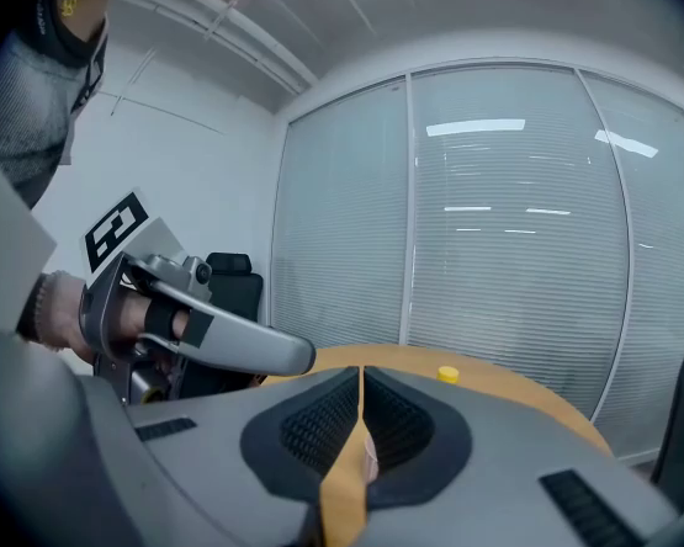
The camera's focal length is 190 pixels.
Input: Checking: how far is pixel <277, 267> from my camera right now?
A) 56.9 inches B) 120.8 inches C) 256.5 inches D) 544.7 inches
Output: A)
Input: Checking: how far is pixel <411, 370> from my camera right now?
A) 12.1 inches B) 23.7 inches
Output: B)
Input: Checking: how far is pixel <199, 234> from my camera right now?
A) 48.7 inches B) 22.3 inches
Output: A)
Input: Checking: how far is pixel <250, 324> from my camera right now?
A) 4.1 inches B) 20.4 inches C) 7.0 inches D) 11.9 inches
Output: A)
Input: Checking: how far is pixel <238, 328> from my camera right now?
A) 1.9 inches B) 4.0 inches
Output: B)
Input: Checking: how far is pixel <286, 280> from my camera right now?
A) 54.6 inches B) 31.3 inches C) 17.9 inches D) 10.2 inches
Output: A)
